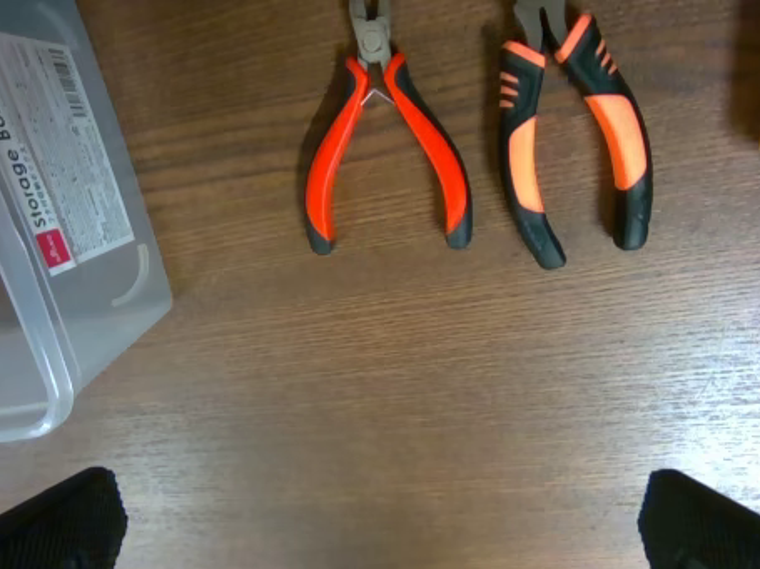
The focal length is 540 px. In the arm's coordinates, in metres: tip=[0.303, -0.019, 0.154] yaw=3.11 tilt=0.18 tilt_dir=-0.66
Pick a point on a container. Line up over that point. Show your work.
Container: pixel (10, 284)
Spot straight below the gripper: (433, 262)
Gap right in the image ≈ -0.127 m
Gap up in the image ≈ 0.013 m (measured parallel to the ground, though from here the point appears below the landing spot)
Image right, in the arm's axes = (cos(yaw), sin(yaw)) = (cos(3.11), sin(3.11)) = (-1.000, 0.032)
Image up, in the arm's axes = (-sin(yaw), cos(yaw)) = (-0.032, -1.000)
Move = gap right × image right + gap up × image up = -0.127 × (-1.000, 0.032) + 0.013 × (-0.032, -1.000) = (0.127, -0.017) m
Target = tip + move = (0.303, -0.019) + (0.127, -0.017) = (0.430, -0.036) m
Distance to move = √(0.127² + (-0.017)²) = 0.128 m
Already lined up (within 0.02 m)? 0.128 ≥ 0.02, so no
